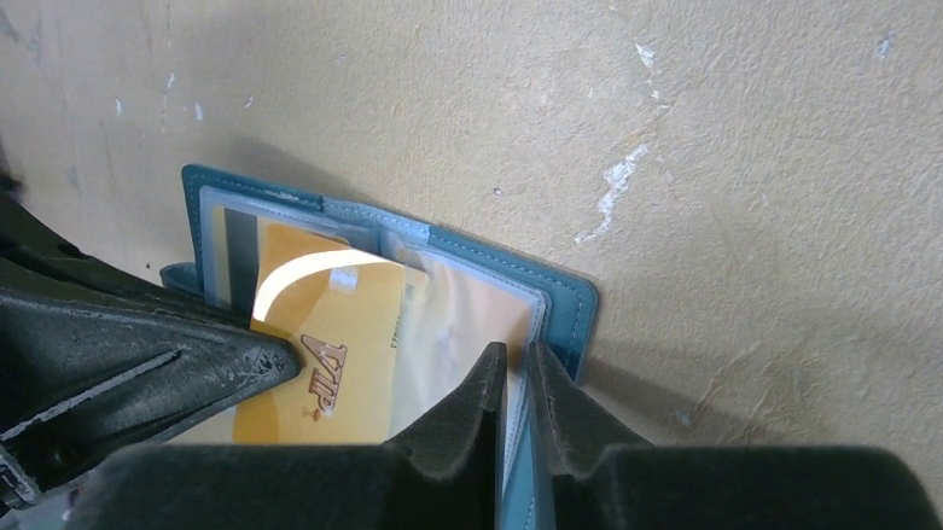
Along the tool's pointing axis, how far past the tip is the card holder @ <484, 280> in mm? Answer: 18 millimetres
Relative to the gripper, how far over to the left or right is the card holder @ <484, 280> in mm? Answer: 9 millimetres to the left
